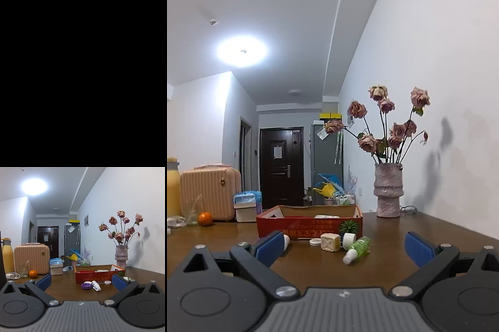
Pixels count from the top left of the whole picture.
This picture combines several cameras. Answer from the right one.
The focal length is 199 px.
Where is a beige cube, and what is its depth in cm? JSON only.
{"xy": [330, 242], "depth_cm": 48.7}
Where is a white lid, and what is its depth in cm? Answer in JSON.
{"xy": [314, 242], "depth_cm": 54.3}
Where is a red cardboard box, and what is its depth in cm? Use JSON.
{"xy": [307, 228], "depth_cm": 57.0}
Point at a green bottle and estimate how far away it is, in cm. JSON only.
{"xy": [358, 248], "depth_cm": 44.8}
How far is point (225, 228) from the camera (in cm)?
65.1
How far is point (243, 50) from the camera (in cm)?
204.0
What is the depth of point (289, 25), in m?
1.724
